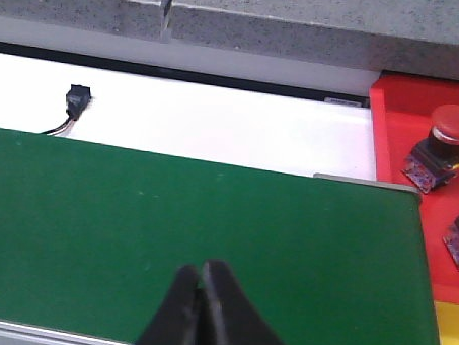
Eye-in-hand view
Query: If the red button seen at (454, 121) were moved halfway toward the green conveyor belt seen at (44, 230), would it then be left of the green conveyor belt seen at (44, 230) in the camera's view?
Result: no
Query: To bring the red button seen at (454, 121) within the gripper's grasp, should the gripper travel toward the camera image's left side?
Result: no
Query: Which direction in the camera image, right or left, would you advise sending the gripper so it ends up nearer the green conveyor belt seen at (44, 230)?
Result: left
